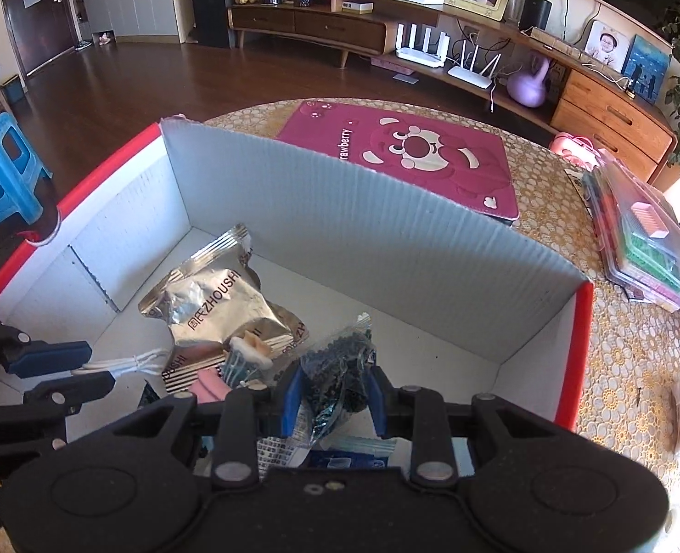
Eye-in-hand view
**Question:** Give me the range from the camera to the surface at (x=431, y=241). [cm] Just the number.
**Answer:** 17.2

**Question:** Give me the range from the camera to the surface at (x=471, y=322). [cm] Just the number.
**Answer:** 19.8

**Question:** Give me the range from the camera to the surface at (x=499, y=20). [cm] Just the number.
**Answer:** 113.5

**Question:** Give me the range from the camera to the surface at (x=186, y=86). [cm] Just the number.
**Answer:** 158.1

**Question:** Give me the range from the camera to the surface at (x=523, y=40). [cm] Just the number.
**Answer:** 100.8

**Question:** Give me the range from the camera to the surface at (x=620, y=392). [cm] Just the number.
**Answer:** 20.6

